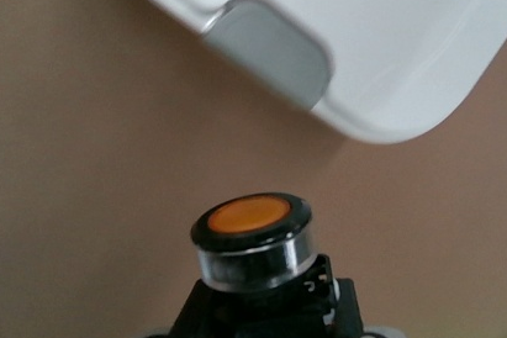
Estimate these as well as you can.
**Is the orange cap's width bigger than 16 millimetres?
A) No
B) Yes**
B) Yes

**Estimate the distance from the camera to the orange cap.
A) 129 millimetres
B) 207 millimetres**
A) 129 millimetres

